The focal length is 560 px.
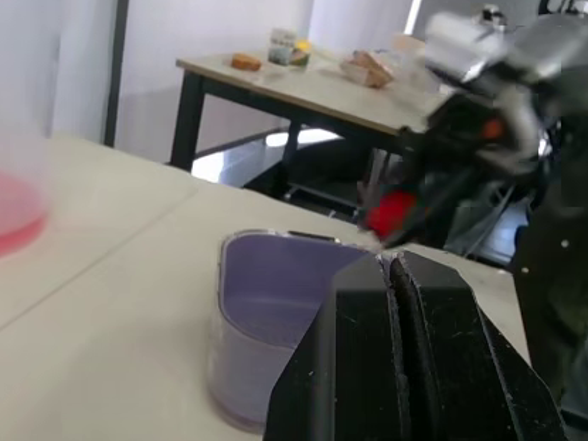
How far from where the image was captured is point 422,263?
3.27 inches

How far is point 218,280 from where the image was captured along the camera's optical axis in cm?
35.1

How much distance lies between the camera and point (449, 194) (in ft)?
1.023

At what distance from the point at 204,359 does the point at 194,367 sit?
1.1 cm

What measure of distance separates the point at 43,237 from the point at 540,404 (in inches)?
20.53

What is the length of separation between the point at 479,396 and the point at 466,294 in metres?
0.017

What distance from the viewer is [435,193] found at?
316mm

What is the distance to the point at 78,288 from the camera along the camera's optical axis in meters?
0.455

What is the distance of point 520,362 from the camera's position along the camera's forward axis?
0.214 ft

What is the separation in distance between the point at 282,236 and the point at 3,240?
23.8cm

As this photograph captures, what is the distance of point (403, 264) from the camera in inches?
3.27

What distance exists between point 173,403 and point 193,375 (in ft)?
0.099

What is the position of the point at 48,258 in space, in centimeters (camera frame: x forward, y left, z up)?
(48.6, 20.6, -3.3)

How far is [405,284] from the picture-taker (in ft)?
0.254

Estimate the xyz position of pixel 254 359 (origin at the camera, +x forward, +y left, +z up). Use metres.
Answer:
(0.326, 0.023, -0.081)

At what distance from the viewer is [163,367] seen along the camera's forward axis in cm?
38.5

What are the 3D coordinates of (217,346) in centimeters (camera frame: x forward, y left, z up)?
(33.6, 4.5, -7.5)

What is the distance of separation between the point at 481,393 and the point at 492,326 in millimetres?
12
